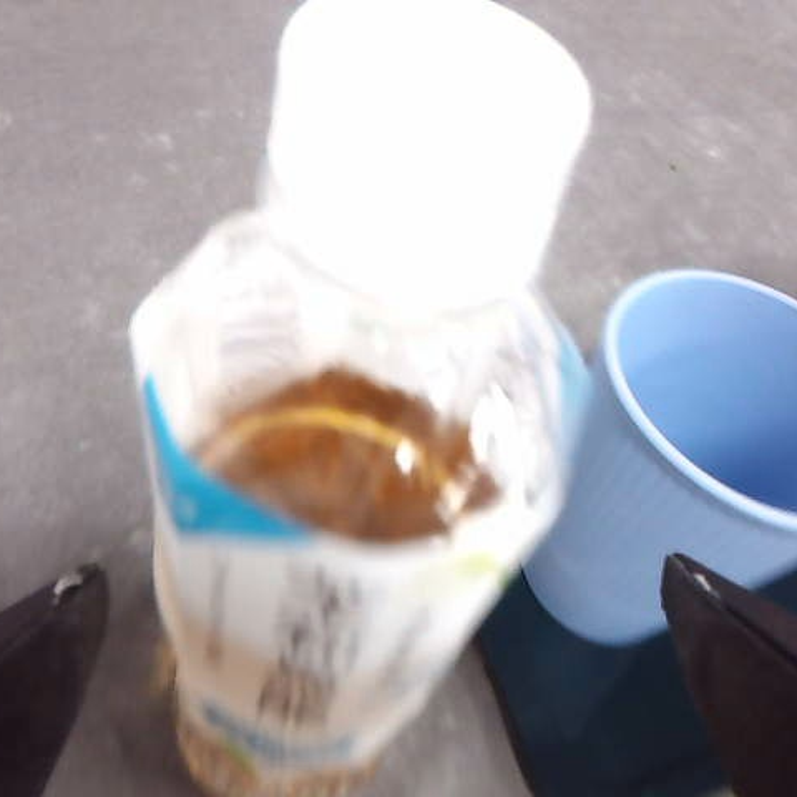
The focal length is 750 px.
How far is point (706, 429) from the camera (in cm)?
25.0
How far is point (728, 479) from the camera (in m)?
0.248
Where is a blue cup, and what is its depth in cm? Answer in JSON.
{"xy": [743, 447], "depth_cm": 24.2}
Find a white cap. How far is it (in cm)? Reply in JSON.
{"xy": [432, 117], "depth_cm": 8.2}
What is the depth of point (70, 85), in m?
0.407
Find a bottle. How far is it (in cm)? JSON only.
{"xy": [347, 357], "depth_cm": 9.2}
